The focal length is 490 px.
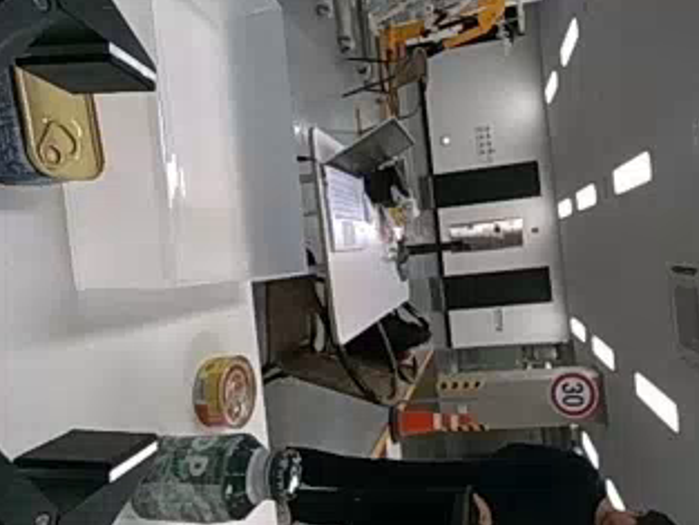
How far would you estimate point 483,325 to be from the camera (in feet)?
23.619

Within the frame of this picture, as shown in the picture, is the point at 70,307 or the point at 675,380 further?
the point at 675,380

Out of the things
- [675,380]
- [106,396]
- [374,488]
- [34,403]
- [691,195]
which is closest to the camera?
[34,403]

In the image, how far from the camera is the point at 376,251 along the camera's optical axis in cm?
180.4

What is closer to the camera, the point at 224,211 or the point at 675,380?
the point at 224,211

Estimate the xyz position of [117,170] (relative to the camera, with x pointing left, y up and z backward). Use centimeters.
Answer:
(16.3, 6.5, -35.4)

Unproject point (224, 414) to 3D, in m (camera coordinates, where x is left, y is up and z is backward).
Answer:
(0.124, -0.152, -0.497)

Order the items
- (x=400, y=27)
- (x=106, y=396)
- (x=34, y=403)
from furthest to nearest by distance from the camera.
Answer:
(x=400, y=27)
(x=106, y=396)
(x=34, y=403)

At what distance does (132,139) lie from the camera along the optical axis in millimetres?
347

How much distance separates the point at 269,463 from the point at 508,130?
23.209 feet

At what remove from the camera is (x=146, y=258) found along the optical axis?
13.74 inches

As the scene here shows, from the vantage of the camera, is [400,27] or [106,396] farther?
[400,27]

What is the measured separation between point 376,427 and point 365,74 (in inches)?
138.57

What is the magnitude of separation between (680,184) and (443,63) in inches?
161.02

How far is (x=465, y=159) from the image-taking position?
6.900 m

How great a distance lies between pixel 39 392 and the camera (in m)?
0.345

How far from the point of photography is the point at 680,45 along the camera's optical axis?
343.8cm

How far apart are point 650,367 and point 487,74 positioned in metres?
4.400

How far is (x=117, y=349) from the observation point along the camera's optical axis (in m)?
0.412

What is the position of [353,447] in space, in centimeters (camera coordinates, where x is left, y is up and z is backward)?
(-4.2, -145.5, -381.6)

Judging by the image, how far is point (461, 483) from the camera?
1900mm

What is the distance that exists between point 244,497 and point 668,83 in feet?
14.819

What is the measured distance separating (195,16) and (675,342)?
462.9 centimetres
